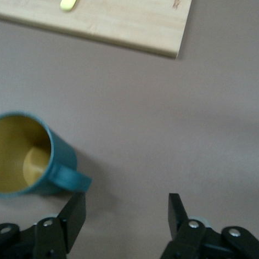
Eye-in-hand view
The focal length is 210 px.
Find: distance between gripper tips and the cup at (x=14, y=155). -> ~180 millimetres
